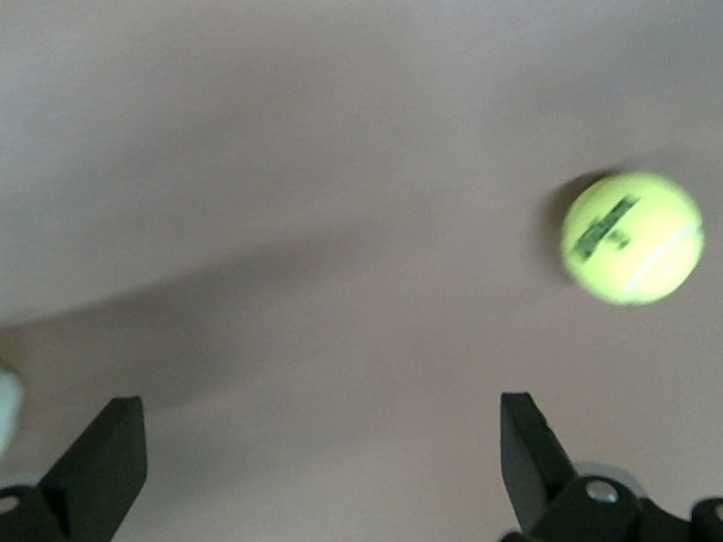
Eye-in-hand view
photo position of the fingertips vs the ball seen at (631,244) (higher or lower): lower
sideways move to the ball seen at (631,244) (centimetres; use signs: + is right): +14.9
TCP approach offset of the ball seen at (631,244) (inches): 5.7
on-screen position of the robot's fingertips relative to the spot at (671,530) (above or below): above
